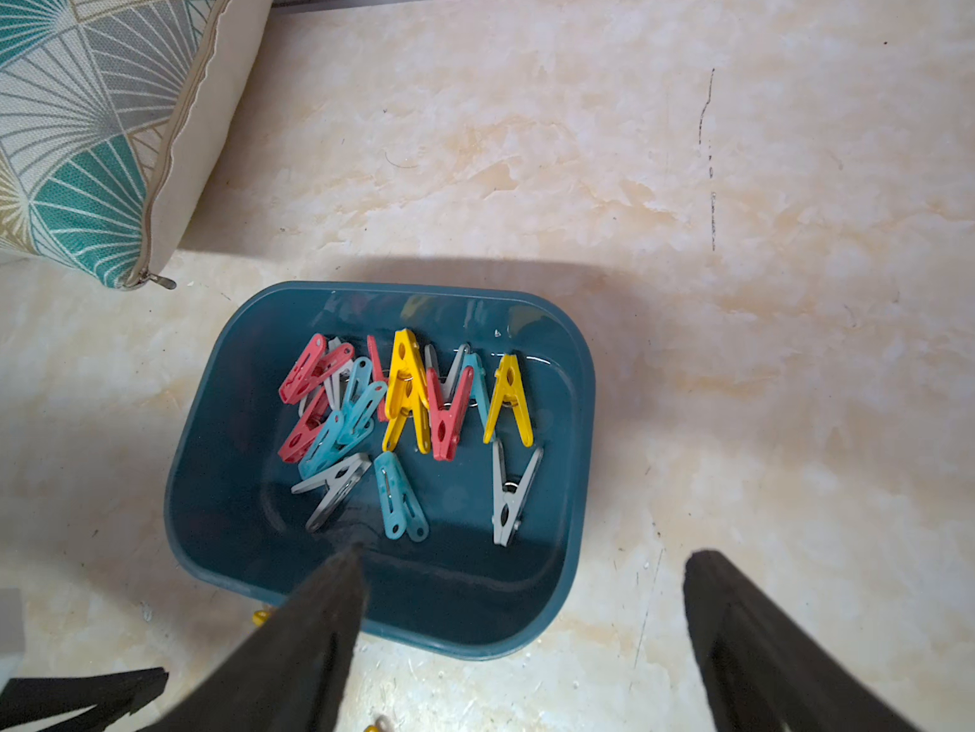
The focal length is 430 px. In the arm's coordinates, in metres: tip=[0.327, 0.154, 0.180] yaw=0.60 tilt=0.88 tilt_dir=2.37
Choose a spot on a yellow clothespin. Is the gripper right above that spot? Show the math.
Yellow clothespin: pixel (507, 392)
Going straight down, the gripper lands at: (572, 564)
Error right in the picture ≈ -0.042 m
Error up in the picture ≈ 0.088 m
Picture right, in the arm's axes = (cos(yaw), sin(yaw)) = (cos(0.60), sin(0.60)) = (0.825, 0.565)
Picture up, in the arm's axes = (-sin(yaw), cos(yaw)) = (-0.565, 0.825)
Move = error right × picture right + error up × picture up = -0.042 × (0.825, 0.565) + 0.088 × (-0.565, 0.825) = (-0.084, 0.049) m
Target = tip + move = (0.327, 0.154) + (-0.084, 0.049) = (0.243, 0.203) m
Distance to move = √((-0.084)² + 0.049²) = 0.097 m
Lined up (within 0.02 m)? 0.097 ≥ 0.02, so no
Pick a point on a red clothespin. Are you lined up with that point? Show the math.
Red clothespin: pixel (317, 363)
Going straight down, the gripper lands at: (572, 564)
Error right in the picture ≈ -0.180 m
Error up in the picture ≈ 0.114 m
Picture right, in the arm's axes = (cos(yaw), sin(yaw)) = (cos(0.60), sin(0.60)) = (0.825, 0.565)
Picture up, in the arm's axes = (-sin(yaw), cos(yaw)) = (-0.565, 0.825)
Move = error right × picture right + error up × picture up = -0.180 × (0.825, 0.565) + 0.114 × (-0.565, 0.825) = (-0.213, -0.008) m
Target = tip + move = (0.327, 0.154) + (-0.213, -0.008) = (0.114, 0.146) m
Distance to move = √((-0.213)² + (-0.008)²) = 0.213 m
Lined up (within 0.02 m)? 0.213 ≥ 0.02, so no
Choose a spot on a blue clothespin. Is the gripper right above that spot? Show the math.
Blue clothespin: pixel (397, 501)
Going straight down, the gripper lands at: (572, 564)
Error right in the picture ≈ -0.111 m
Error up in the picture ≈ 0.027 m
Picture right, in the arm's axes = (cos(yaw), sin(yaw)) = (cos(0.60), sin(0.60)) = (0.825, 0.565)
Picture up, in the arm's axes = (-sin(yaw), cos(yaw)) = (-0.565, 0.825)
Move = error right × picture right + error up × picture up = -0.111 × (0.825, 0.565) + 0.027 × (-0.565, 0.825) = (-0.107, -0.040) m
Target = tip + move = (0.327, 0.154) + (-0.107, -0.040) = (0.220, 0.114) m
Distance to move = √((-0.107)² + (-0.040)²) = 0.114 m
Lined up (within 0.02 m)? 0.114 ≥ 0.02, so no
